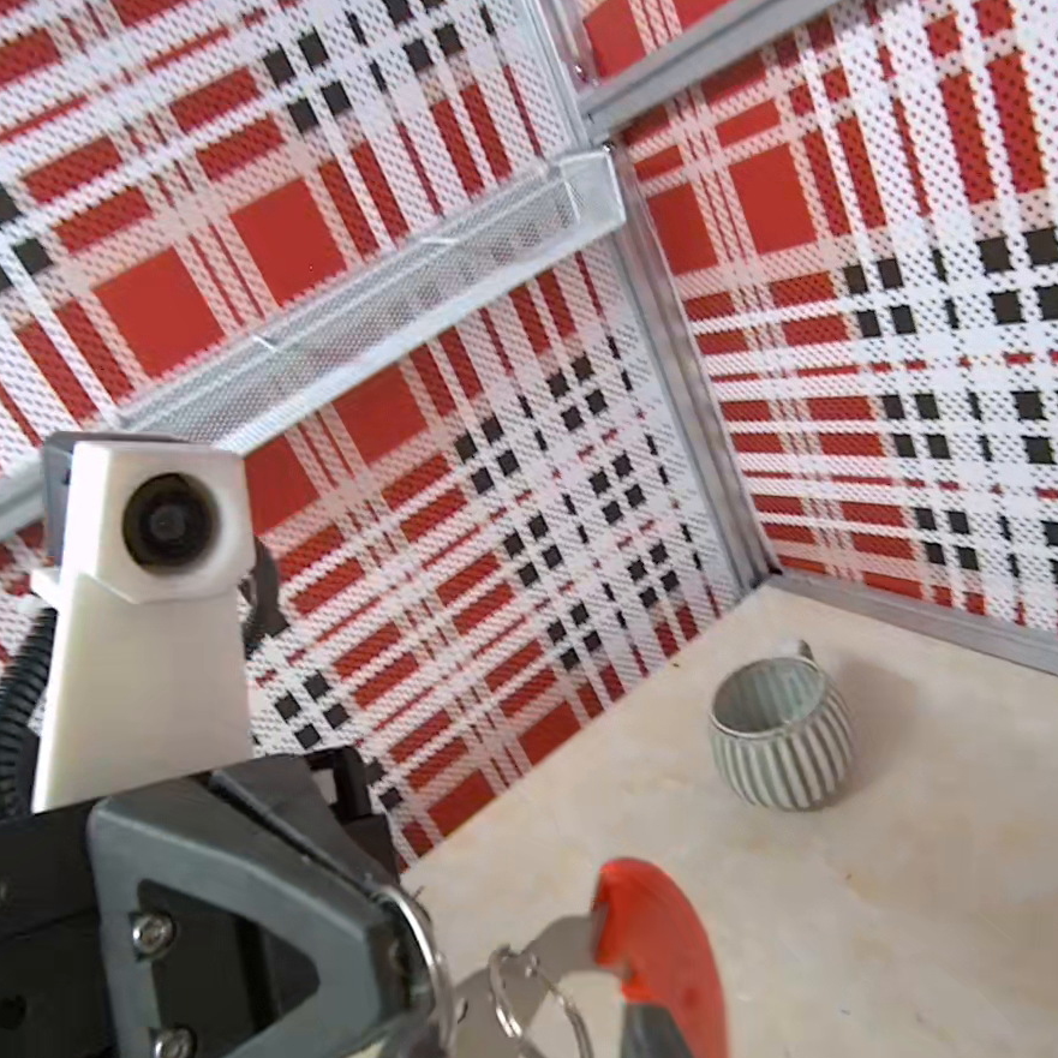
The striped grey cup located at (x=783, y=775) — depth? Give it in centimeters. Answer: 55.9 cm
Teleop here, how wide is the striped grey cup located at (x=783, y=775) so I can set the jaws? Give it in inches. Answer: 3.8 in
